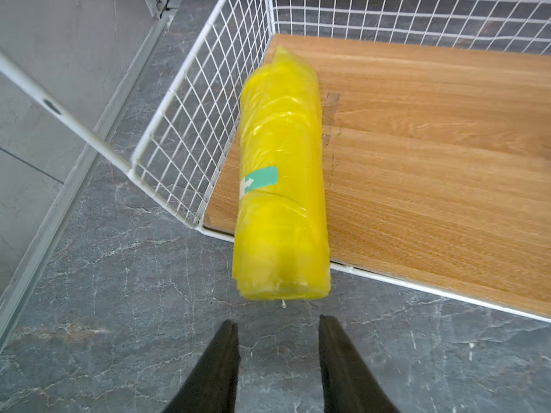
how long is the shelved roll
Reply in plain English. The true length of the shelved roll, not its pixel size, is 0.134 m.
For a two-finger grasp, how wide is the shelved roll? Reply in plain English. To fit around the shelved roll, the fingers should spread 0.044 m.
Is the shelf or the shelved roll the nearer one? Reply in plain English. Between the shelf and the shelved roll, the one closer to the camera is the shelved roll.
